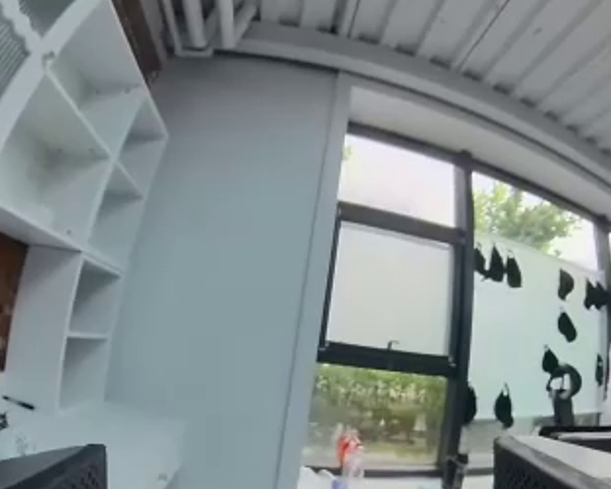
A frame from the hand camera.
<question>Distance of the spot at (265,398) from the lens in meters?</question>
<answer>1.12 m</answer>
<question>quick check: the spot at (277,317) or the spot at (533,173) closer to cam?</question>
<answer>The spot at (277,317)</answer>
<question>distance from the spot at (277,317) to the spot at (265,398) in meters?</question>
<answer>0.35 m</answer>
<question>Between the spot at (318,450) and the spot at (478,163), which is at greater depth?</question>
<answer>The spot at (478,163)</answer>
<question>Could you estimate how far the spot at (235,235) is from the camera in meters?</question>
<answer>1.34 m</answer>
